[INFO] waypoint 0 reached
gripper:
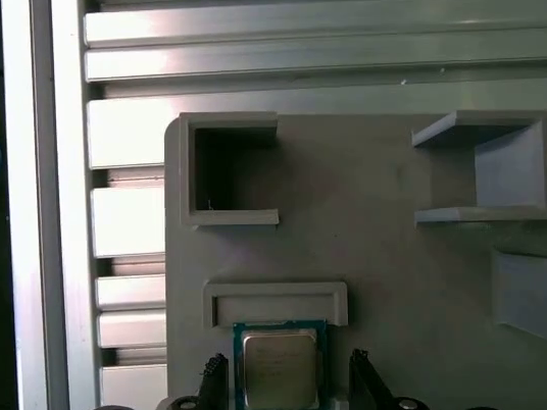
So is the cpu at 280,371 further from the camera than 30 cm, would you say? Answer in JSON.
{"answer": false}

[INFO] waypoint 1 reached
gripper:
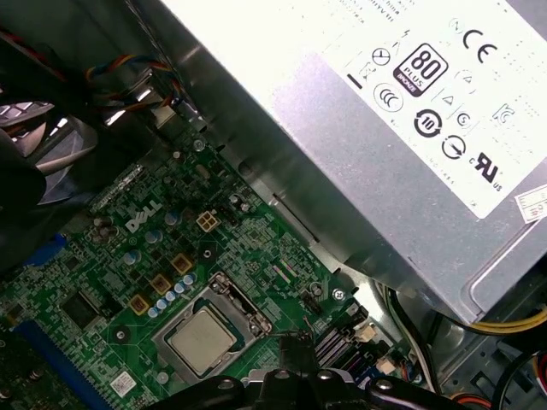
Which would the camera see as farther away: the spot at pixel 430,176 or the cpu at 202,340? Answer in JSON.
{"answer": "cpu at 202,340"}

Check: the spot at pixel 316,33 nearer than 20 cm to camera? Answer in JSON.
{"answer": true}

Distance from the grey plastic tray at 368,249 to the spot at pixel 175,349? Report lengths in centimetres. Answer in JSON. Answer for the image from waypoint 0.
{"answer_cm": 9.4}

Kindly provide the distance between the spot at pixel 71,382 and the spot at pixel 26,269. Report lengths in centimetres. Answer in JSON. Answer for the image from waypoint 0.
{"answer_cm": 5.5}

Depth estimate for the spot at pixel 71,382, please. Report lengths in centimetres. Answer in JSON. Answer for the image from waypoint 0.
{"answer_cm": 17.5}

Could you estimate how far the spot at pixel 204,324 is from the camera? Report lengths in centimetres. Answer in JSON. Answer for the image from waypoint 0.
{"answer_cm": 16.1}

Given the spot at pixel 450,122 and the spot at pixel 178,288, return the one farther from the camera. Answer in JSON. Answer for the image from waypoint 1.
{"answer": "spot at pixel 178,288"}

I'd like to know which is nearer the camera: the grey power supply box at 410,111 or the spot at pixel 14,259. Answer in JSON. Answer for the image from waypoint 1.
{"answer": "grey power supply box at 410,111"}

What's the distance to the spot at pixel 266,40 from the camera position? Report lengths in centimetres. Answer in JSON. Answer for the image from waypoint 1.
{"answer_cm": 8.2}

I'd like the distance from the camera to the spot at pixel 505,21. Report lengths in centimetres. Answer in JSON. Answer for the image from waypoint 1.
{"answer_cm": 8.3}

